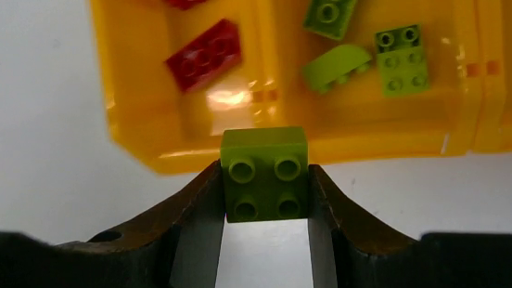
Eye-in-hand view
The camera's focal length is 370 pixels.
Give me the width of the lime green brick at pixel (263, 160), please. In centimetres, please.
3.1cm
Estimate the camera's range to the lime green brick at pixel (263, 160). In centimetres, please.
Its depth is about 13.2cm.
